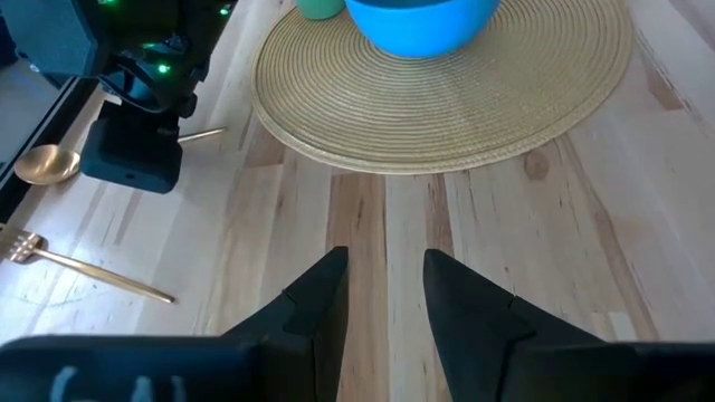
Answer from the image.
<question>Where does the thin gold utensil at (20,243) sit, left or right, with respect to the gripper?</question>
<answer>left</answer>
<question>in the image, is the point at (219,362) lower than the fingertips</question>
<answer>Yes.</answer>
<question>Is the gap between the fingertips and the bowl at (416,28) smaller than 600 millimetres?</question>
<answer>Yes.</answer>
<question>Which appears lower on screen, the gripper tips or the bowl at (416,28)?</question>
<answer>The gripper tips.</answer>
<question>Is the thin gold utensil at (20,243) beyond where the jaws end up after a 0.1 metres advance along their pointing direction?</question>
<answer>Yes.</answer>
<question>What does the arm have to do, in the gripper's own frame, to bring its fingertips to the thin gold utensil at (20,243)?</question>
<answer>Left by 317 millimetres, then down by 87 millimetres, then forward by 194 millimetres.</answer>
